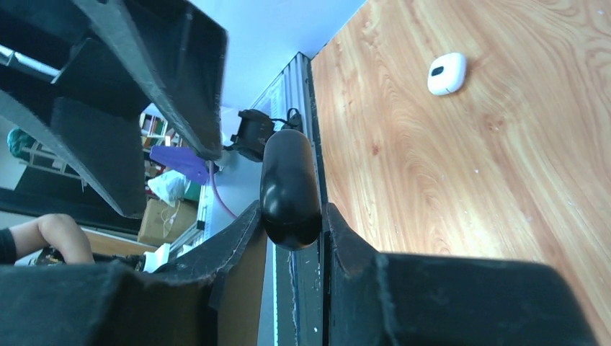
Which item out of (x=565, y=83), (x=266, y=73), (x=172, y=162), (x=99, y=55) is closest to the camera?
(x=99, y=55)

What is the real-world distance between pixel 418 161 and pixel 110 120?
351mm

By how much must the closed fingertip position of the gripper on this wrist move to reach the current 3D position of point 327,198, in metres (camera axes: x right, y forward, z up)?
(0.050, 0.390, -0.029)

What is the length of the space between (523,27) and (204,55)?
0.373 meters

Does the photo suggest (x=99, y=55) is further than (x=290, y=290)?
No

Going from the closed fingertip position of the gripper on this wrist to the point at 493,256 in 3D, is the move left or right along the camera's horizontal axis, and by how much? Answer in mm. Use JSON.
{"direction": "right", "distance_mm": 196}

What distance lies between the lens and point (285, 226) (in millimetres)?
119

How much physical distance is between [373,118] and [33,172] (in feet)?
17.694

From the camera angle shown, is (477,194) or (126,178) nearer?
(126,178)

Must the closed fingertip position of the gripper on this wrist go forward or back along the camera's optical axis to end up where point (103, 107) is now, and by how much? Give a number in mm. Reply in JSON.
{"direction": "forward", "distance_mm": 40}

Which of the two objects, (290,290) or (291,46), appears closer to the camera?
(290,290)

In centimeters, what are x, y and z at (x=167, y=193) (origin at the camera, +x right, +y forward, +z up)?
(-141.9, 324.4, -23.4)

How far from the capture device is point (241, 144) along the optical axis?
559 mm

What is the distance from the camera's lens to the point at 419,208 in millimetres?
388

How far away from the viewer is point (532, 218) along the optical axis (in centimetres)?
28.7

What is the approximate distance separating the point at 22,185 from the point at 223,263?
18.219ft

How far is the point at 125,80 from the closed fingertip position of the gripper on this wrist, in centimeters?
13.1

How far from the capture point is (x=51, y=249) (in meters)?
0.890

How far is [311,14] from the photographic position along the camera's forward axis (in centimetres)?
72.4

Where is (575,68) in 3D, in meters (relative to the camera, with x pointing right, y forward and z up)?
(0.265, 0.298, 0.100)

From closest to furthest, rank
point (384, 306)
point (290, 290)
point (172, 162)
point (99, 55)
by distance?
1. point (384, 306)
2. point (99, 55)
3. point (290, 290)
4. point (172, 162)

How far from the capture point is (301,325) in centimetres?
48.8

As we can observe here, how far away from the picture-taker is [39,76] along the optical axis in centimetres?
17.0

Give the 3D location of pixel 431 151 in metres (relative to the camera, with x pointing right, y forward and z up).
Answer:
(0.167, 0.399, 0.026)

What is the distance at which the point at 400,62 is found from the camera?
1.630ft

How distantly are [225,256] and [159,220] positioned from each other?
3.781 metres

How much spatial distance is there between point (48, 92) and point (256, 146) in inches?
15.81
